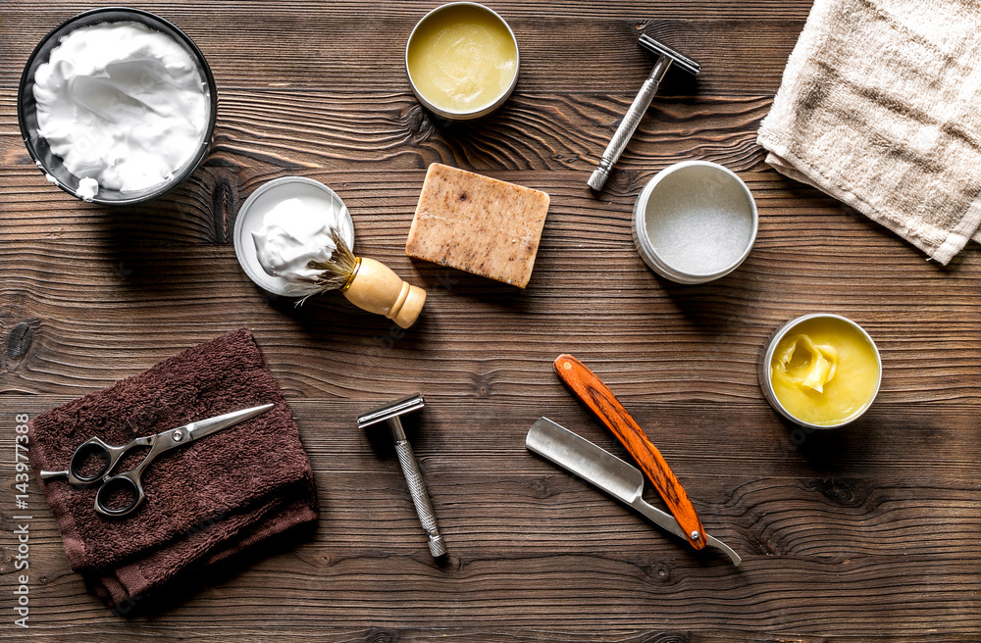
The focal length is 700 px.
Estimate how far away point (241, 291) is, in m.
0.450
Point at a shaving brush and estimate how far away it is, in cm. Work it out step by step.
Location: (367, 284)
Endpoints: (311, 261), (421, 311)
Apparent span = sqrt((421 - 311)**2 + (311 - 261)**2) = 121 px
True span ~ 7.3 cm
Depth = focal length * true span / apparent span = 700 * 7.3 / 121 = 42.2 cm
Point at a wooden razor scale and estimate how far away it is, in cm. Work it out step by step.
Location: (633, 442)
Endpoints: (564, 354), (703, 546)
Apparent span = sqrt((703 - 564)**2 + (546 - 354)**2) = 237 px
True span ~ 15.1 cm
Depth = focal length * true span / apparent span = 700 * 15.1 / 237 = 44.6 cm
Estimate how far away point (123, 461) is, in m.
0.426
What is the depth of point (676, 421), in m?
0.460
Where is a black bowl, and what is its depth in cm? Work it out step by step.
Location: (30, 105)
Endpoints: (48, 179), (162, 19)
Apparent span = sqrt((162 - 48)**2 + (179 - 19)**2) = 196 px
True span ~ 11.5 cm
Depth = focal length * true span / apparent span = 700 * 11.5 / 196 = 41.1 cm
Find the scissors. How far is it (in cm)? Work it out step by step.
Location: (136, 472)
Endpoints: (42, 478), (270, 404)
Apparent span = sqrt((270 - 42)**2 + (478 - 404)**2) = 240 px
True span ~ 14.6 cm
Depth = focal length * true span / apparent span = 700 * 14.6 / 240 = 42.6 cm
